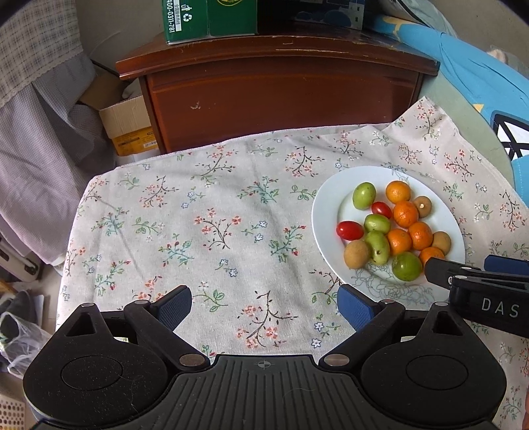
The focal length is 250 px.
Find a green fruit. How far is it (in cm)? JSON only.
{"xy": [364, 195], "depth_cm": 26.6}
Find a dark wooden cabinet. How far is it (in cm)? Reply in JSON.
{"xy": [284, 96], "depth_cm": 32.3}
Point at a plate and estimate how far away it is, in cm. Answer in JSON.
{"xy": [330, 204], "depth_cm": 27.9}
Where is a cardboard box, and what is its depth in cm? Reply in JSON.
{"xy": [127, 127], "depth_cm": 41.5}
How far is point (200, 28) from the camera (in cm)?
21.5
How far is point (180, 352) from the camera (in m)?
0.063
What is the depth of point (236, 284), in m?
0.234
